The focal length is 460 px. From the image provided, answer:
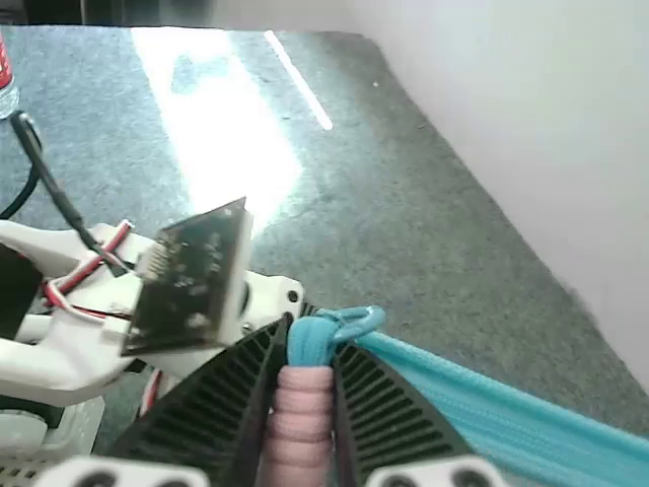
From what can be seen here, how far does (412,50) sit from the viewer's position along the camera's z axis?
0.683 meters

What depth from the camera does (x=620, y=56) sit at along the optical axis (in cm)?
44.8

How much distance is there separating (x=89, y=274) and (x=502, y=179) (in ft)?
1.676

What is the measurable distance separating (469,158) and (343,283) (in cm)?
29.2

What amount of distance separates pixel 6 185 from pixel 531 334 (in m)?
0.529

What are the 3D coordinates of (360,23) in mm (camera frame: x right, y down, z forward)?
(41, -370, 772)

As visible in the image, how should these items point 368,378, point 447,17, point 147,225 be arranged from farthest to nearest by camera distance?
point 447,17 → point 147,225 → point 368,378

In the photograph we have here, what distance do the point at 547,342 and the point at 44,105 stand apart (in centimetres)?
57.5

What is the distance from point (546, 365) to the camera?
1.548 feet

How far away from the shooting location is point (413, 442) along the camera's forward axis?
0.086m

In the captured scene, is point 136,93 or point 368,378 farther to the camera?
point 136,93

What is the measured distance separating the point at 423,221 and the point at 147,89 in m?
0.350

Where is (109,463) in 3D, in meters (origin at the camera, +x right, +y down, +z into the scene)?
(-0.036, 0.034, 0.072)

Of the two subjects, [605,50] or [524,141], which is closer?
[605,50]

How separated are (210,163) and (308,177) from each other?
0.108m

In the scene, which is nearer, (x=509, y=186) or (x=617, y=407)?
(x=617, y=407)

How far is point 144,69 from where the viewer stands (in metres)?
0.540

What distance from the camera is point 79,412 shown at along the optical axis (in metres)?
0.288

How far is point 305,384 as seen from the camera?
112mm

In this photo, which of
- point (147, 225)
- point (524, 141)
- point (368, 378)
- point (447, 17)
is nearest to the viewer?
point (368, 378)

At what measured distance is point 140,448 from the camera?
0.079 meters

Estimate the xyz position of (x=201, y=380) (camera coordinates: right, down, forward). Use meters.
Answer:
(-0.029, 0.029, 0.098)

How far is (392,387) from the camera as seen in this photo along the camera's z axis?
10.1 centimetres
